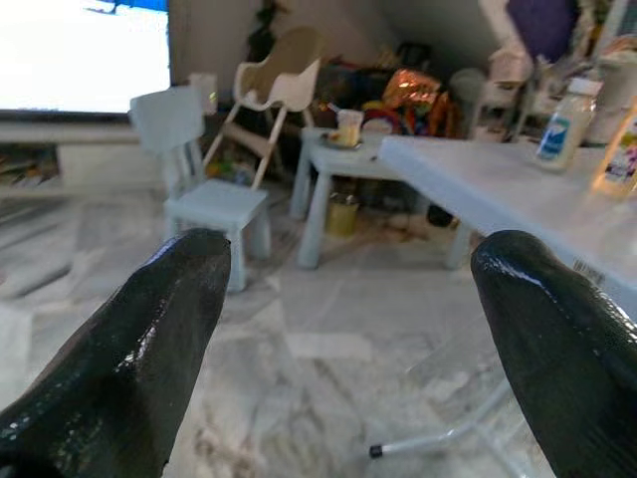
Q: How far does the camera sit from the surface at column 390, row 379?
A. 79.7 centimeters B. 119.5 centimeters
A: B
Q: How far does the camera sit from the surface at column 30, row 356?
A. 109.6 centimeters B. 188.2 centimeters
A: A
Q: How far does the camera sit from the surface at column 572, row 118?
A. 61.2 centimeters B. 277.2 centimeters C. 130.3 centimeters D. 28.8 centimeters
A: A
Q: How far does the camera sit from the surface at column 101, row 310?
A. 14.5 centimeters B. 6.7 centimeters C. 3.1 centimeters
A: B
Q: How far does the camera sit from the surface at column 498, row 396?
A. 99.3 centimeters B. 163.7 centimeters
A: A
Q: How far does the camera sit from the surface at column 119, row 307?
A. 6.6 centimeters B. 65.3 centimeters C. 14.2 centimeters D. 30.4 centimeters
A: A
